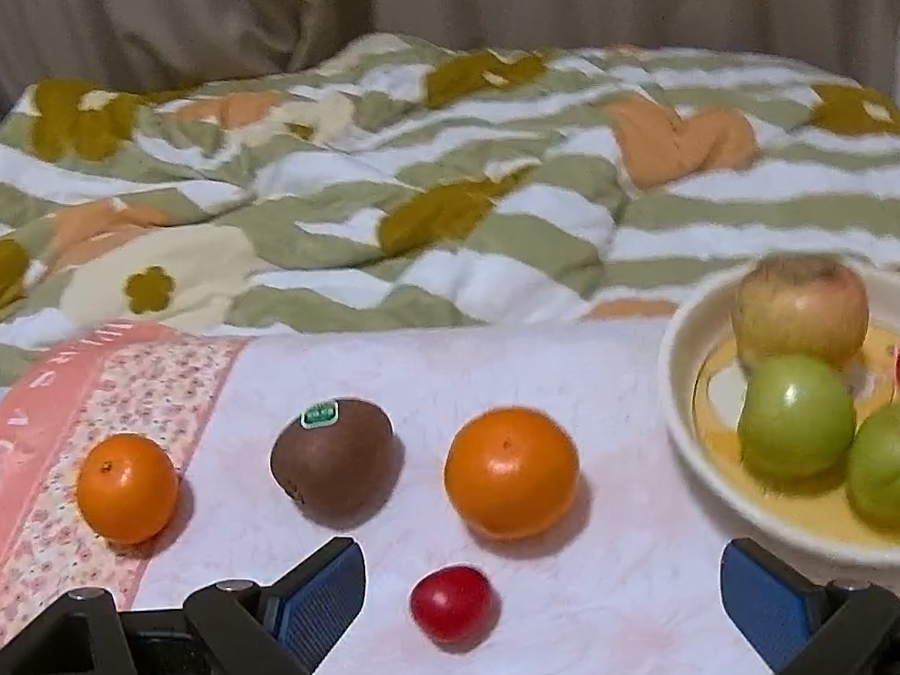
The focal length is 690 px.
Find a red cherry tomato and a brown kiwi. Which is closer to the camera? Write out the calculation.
Red cherry tomato: at (449, 603), depth ≈ 26.0 cm
Brown kiwi: at (337, 461), depth ≈ 30.1 cm
Comparison: 26.0 < 30.1
Answer: red cherry tomato
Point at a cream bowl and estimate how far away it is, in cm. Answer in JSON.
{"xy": [682, 410], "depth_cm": 31.8}
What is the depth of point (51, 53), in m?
1.173
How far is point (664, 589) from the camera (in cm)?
28.1
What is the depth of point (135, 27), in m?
1.131
